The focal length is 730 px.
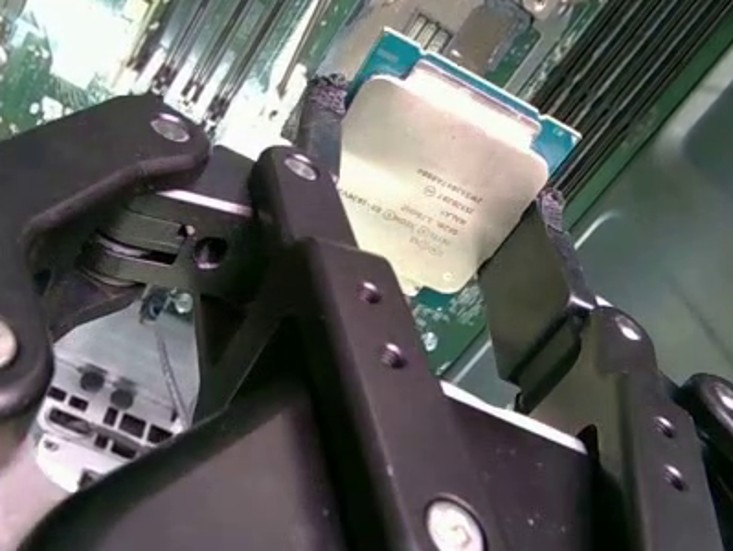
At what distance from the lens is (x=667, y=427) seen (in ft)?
0.32

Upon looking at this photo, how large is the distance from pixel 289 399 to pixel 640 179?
22.0cm

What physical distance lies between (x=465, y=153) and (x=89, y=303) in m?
0.08

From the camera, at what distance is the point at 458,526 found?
6.4 cm

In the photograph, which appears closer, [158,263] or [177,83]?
[158,263]

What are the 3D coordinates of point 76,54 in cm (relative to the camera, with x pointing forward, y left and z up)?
(23.8, 9.7, 7.4)

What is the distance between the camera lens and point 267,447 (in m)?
0.07

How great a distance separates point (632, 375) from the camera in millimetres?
106

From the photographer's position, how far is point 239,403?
0.08m

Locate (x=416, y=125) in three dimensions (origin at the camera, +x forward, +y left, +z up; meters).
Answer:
(0.138, -0.010, 0.029)

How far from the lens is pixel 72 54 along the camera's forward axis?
9.35 inches

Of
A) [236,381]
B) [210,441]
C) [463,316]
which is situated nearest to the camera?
[210,441]

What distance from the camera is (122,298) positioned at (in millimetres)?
103

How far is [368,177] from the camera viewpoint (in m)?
0.14

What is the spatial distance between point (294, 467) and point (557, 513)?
3.3 cm

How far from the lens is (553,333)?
129mm

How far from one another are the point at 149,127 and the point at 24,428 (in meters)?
0.05

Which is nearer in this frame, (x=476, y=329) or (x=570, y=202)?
(x=570, y=202)

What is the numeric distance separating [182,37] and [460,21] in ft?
0.30

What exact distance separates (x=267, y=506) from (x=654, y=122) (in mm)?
237

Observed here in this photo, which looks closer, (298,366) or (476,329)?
(298,366)

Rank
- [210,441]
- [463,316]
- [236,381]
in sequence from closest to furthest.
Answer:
[210,441]
[236,381]
[463,316]

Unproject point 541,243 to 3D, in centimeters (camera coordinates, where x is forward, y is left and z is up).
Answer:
(14.2, -3.4, 0.6)
